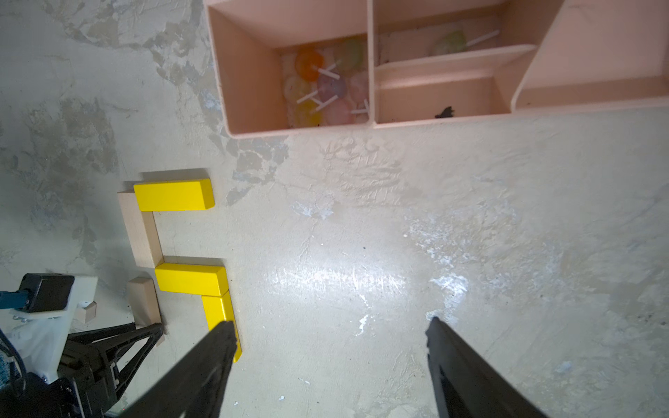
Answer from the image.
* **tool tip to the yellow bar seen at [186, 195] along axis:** 6.6 inches
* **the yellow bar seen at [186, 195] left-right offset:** left 6.2 inches
